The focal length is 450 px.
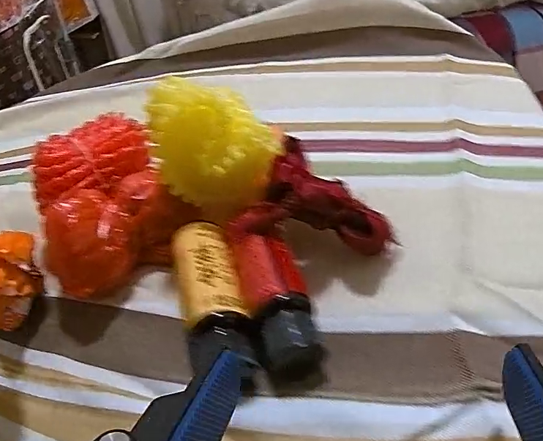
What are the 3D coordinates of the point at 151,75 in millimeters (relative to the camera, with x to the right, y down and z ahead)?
(-113, -129, 387)

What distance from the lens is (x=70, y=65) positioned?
1503 millimetres

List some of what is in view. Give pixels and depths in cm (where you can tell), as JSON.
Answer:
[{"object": "red wrapper", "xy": [342, 204], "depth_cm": 16.8}, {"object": "orange mesh net", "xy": [100, 204]}, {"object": "yellow mesh net", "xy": [203, 148]}, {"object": "gold tube", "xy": [209, 271], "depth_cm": 16.5}, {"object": "red tube", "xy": [271, 271], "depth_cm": 15.9}]

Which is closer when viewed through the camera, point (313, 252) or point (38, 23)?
point (313, 252)

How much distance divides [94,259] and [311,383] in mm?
101

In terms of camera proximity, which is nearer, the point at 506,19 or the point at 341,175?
the point at 341,175

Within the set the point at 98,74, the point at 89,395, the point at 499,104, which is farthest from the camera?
the point at 98,74

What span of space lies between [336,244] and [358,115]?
109mm

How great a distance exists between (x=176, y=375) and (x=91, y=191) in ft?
0.298

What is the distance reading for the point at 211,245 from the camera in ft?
0.579

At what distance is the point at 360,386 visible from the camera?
0.455ft

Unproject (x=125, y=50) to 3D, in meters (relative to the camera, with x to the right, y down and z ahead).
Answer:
(-0.673, -0.738, 1.829)

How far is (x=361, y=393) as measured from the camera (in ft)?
0.450

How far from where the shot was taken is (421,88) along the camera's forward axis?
27.9 centimetres

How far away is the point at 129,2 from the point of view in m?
1.729

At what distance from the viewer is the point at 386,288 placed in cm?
16.6

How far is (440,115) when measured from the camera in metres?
0.250

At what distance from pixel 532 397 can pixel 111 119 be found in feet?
0.788
